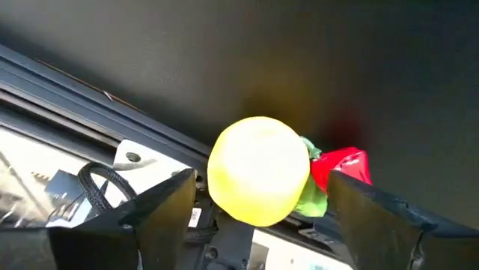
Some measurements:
Input: Splitting the image with a vertical line between the yellow lemon and the red pepper near (x=346, y=160), is the red pepper near (x=346, y=160) in the left or right part?
Options: right | left
Output: right
Input: Mirror this picture across its vertical midline: is the red pepper near (x=346, y=160) now left or right of centre?
Options: left | right
Output: left
